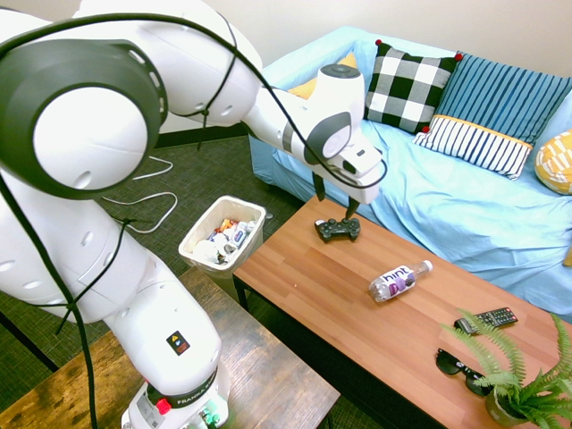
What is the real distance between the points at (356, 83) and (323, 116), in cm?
8.2
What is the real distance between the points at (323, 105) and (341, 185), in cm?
22.3
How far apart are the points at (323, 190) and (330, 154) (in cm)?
26.0
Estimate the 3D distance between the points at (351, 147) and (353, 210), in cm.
17.4
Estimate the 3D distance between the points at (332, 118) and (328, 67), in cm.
9.8
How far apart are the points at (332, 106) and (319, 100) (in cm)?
2.4
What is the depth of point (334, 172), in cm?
73.0
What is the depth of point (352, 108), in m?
0.583
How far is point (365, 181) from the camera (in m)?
0.657
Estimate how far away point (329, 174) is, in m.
0.750
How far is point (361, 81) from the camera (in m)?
0.572
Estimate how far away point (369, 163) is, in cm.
64.5
